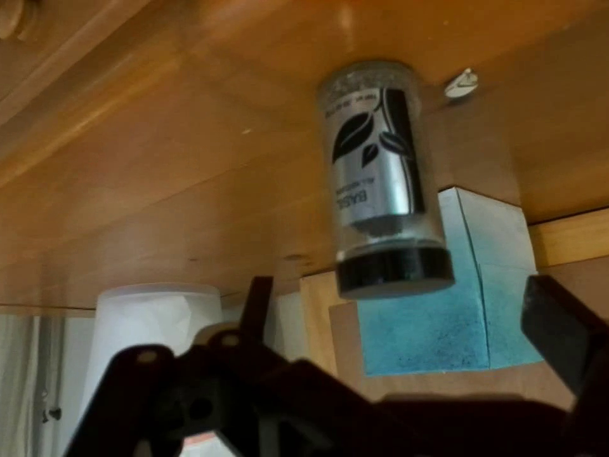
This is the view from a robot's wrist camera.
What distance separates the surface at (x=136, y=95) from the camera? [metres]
0.190 m
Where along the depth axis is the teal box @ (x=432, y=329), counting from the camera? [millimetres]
328 mm
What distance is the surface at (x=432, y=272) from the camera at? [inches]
6.5 in
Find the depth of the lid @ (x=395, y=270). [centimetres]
16.1 cm
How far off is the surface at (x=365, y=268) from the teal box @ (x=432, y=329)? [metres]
0.187 m
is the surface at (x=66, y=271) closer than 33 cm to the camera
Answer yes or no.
no
